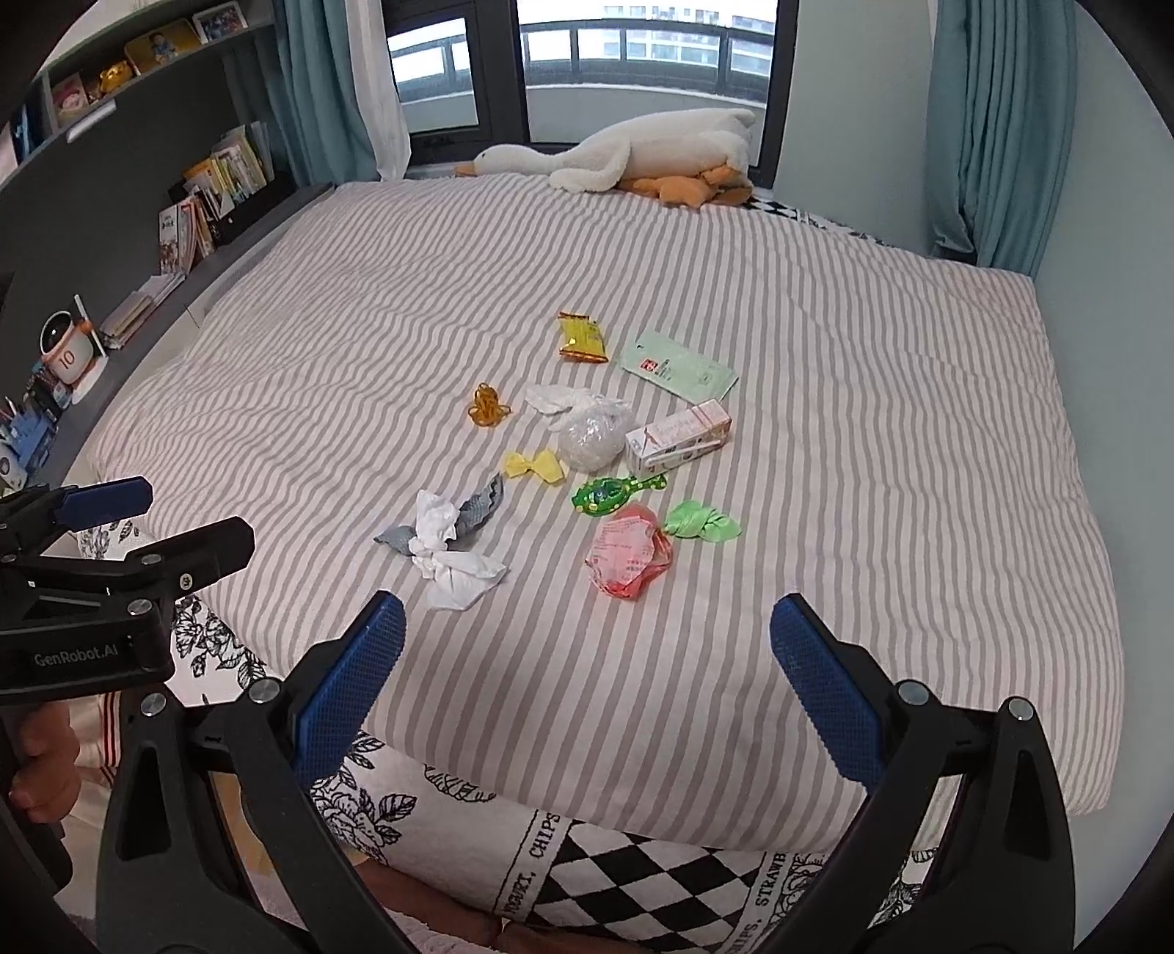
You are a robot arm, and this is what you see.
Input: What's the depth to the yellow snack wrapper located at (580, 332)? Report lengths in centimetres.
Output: 58.9 cm
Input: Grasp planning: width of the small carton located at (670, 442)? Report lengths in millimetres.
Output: 54 mm
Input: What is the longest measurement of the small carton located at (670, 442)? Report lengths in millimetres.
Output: 127 mm
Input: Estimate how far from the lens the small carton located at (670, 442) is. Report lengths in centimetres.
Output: 47.0 cm
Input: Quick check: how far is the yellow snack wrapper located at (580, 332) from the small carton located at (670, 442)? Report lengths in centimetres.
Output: 21.8 cm
